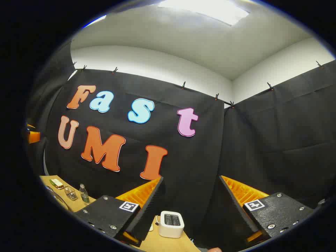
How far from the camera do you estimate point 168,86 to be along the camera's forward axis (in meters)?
1.064

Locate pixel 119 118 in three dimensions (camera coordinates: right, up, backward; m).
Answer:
(-0.404, 0.067, -0.854)

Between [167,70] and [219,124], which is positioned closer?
[219,124]

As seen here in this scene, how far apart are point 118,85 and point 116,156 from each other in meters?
0.697

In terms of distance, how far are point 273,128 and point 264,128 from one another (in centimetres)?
7.4

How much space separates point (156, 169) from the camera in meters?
0.824

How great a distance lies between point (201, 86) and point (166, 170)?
1.625 m

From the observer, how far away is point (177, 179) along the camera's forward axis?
82.0 centimetres

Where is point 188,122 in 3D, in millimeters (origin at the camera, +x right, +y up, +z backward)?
(180, 41, -990)

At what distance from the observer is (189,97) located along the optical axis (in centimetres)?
107.9

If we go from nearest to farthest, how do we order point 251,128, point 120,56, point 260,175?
point 260,175 < point 251,128 < point 120,56

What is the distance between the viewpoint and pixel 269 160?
0.445m

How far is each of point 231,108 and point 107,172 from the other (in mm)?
1393

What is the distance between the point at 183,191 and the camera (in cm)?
78.3

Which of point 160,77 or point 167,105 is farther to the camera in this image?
point 160,77

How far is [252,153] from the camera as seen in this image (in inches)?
24.04

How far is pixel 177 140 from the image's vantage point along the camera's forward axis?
936 mm
